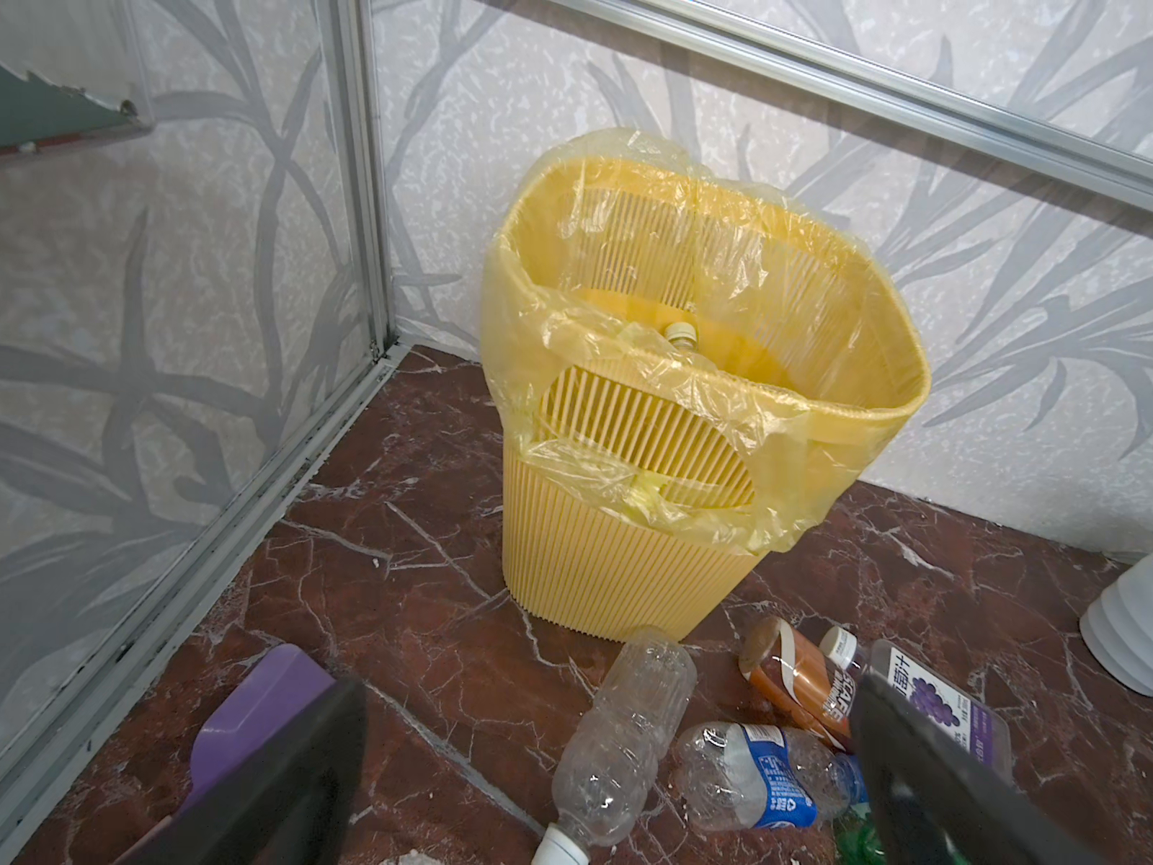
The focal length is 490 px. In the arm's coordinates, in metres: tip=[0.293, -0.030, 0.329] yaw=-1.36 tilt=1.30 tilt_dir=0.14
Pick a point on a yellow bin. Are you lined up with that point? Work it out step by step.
Yellow bin: at (679, 460)
Going straight down, the gripper lands: below the image
Gap right in the image ≈ 0.058 m
Gap up in the image ≈ 0.137 m
Image right, in the arm's axes = (cos(yaw), sin(yaw)) = (cos(-1.36), sin(-1.36)) = (0.209, -0.978)
Image up, in the arm's axes = (-sin(yaw), cos(yaw)) = (0.978, 0.209)
Move = gap right × image right + gap up × image up = 0.058 × (0.209, -0.978) + 0.137 × (0.978, 0.209) = (0.146, -0.028) m
Goal = tip + move = (0.293, -0.030) + (0.146, -0.028) = (0.439, -0.058) m
Distance to move = √(0.146² + (-0.028)²) = 0.149 m
Lined up (within 0.02 m)? 0.149 ≥ 0.02, so no
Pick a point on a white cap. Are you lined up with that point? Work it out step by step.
White cap: at (837, 644)
Going straight down, the gripper lands: below the image
Gap right in the image ≈ 0.290 m
Gap up in the image ≈ 0.163 m
Image right, in the arm's axes = (cos(yaw), sin(yaw)) = (cos(-1.36), sin(-1.36)) = (0.209, -0.978)
Image up, in the arm's axes = (-sin(yaw), cos(yaw)) = (0.978, 0.209)
Move = gap right × image right + gap up × image up = 0.290 × (0.209, -0.978) + 0.163 × (0.978, 0.209) = (0.220, -0.250) m
Goal = tip + move = (0.293, -0.030) + (0.220, -0.250) = (0.513, -0.280) m
Distance to move = √(0.220² + (-0.250)²) = 0.333 m
Lined up (within 0.02 m)? 0.333 ≥ 0.02, so no
